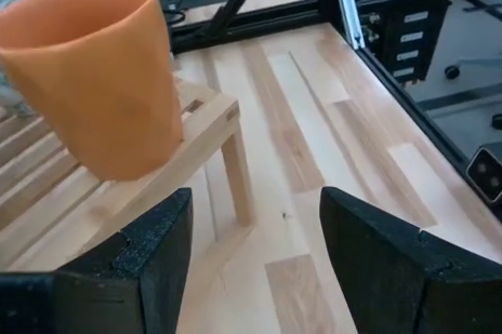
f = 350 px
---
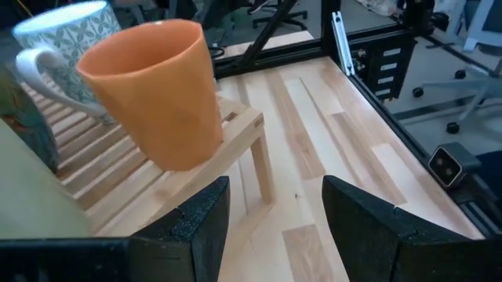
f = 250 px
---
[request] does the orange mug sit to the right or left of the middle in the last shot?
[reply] Left.
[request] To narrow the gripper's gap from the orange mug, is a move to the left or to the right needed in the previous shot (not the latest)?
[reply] Left.
